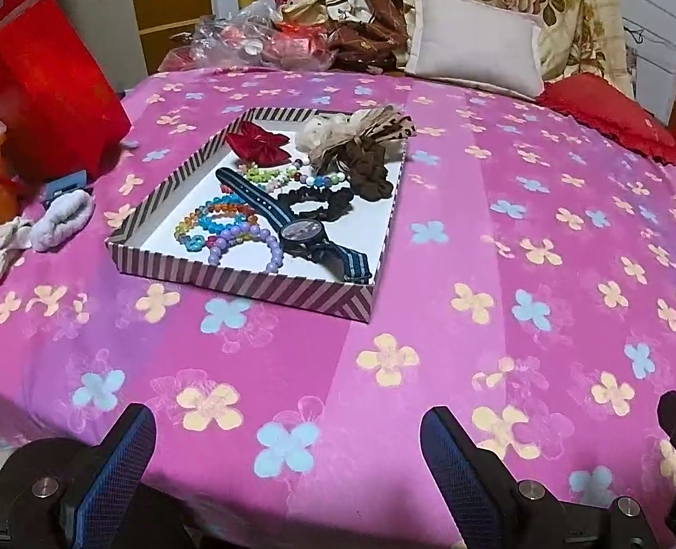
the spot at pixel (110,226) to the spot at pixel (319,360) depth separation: 11.1 centimetres
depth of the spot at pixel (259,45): 94.3 centimetres
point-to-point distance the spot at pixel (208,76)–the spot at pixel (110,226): 63.3 centimetres
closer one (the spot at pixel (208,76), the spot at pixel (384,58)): The spot at pixel (208,76)
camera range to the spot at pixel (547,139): 58.7 centimetres
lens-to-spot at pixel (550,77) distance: 97.2 centimetres
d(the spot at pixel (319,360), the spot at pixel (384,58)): 99.3 centimetres
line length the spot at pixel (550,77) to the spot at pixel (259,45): 90.1 centimetres
